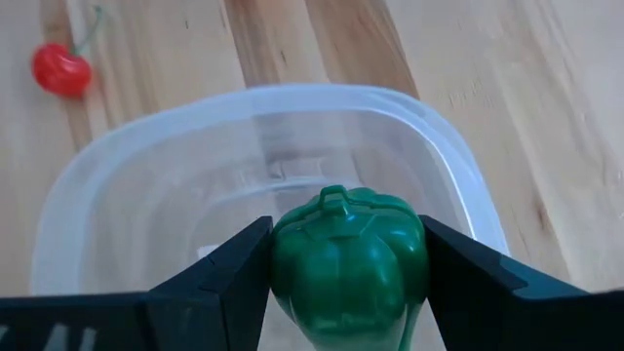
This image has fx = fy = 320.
[request] If grasping right here misses the small dark red round fruit at column 61, row 69, was the gripper too far to the left or right in the camera view?
[reply] right
[request] If the two objects were slid sideways until they lined up along the camera's line of sight, which would be blocked from view, the small dark red round fruit at column 61, row 69 or the green pepper at column 349, row 263?
[reply] the small dark red round fruit
[request] Which of the green pepper at column 349, row 263 or the small dark red round fruit at column 61, row 69 sits with a smaller gap to the image's lower border?
[reply] the green pepper
